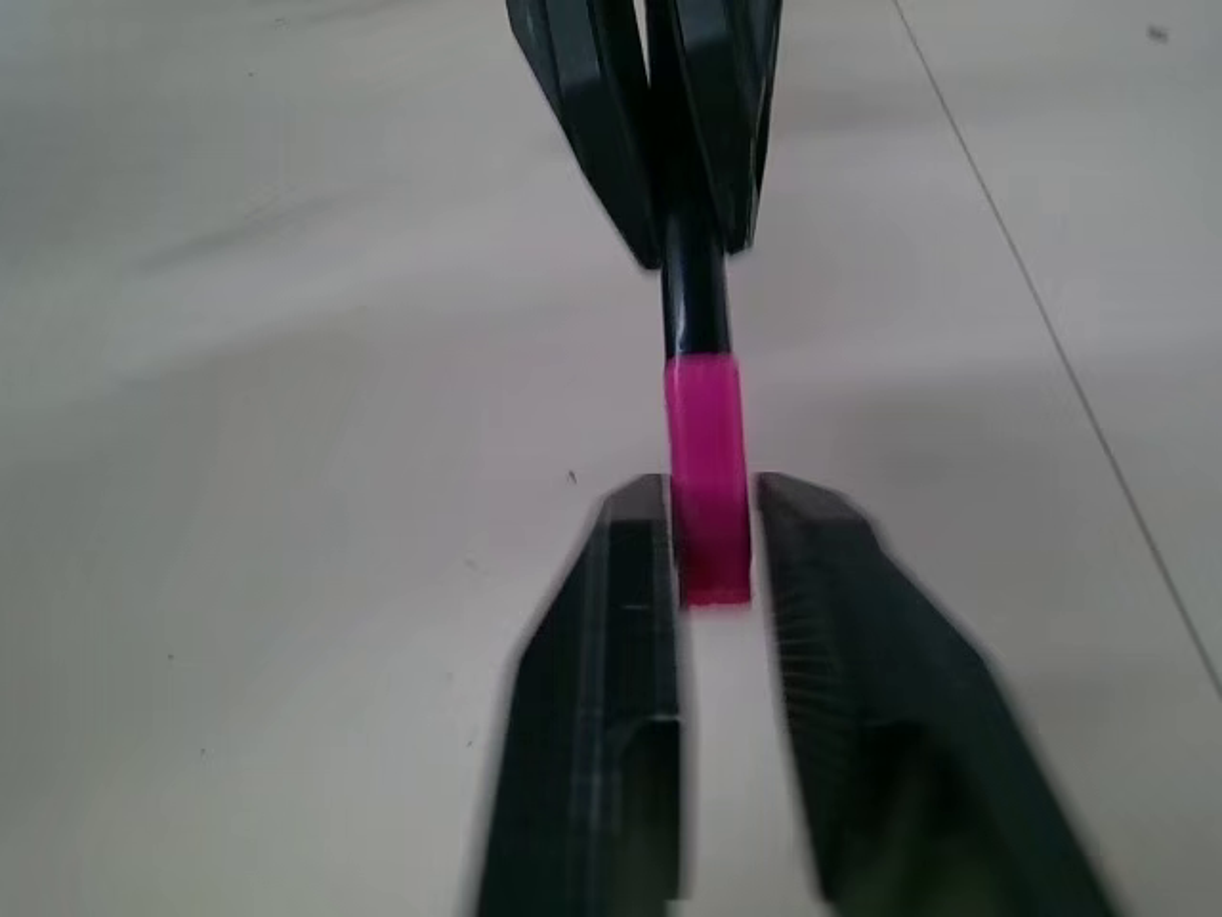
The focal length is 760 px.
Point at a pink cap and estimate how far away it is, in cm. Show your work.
Location: (701, 381)
Edges: (700, 354), (717, 603)
Size in the image = sqrt((717 - 700)^2 + (603 - 354)^2) = 250 px
Actual size ≈ 3.2 cm
Distance = focal length * actual size / size in the image = 760 * 3.2 / 250 = 9.7 cm
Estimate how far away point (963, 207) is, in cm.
25.9
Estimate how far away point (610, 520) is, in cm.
8.4
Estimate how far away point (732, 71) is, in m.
0.10
